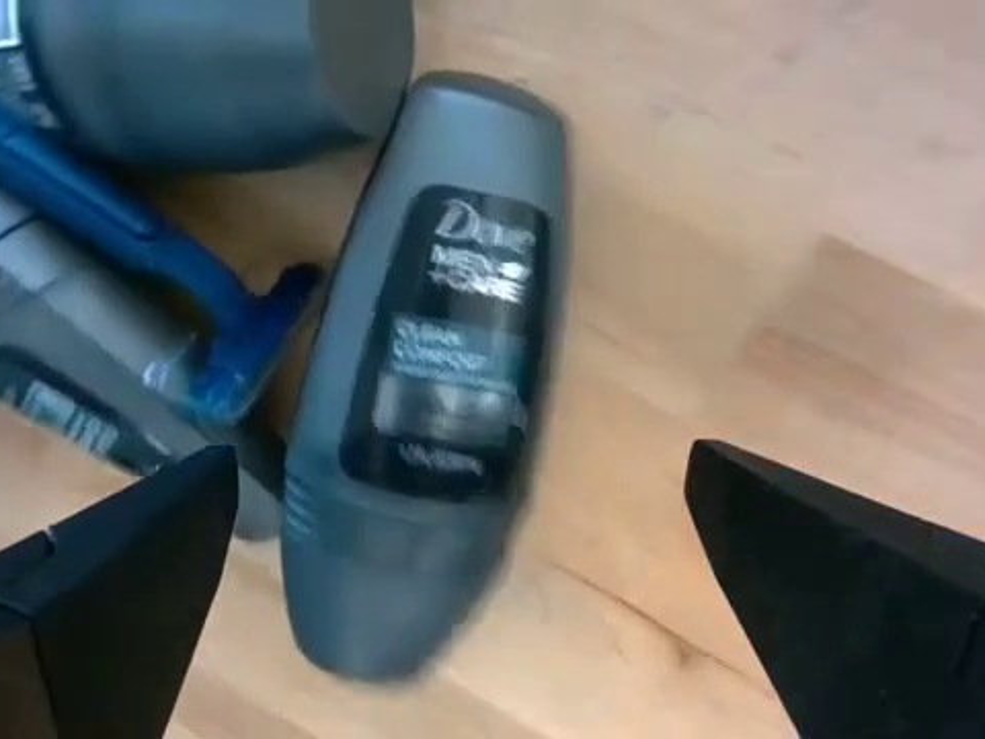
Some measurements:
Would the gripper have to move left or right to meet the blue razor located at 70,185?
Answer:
Hmm, left.
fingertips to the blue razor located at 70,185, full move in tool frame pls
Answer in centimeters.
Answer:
Shift 7.3 centimeters left, 4.5 centimeters up and 2.8 centimeters forward.
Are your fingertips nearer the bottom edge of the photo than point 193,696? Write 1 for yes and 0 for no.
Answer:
0.
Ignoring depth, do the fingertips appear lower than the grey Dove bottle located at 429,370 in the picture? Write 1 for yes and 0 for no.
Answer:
1.
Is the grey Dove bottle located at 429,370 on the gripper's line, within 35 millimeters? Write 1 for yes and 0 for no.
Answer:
1
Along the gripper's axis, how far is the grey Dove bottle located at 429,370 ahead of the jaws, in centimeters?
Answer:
0.9 centimeters ahead.
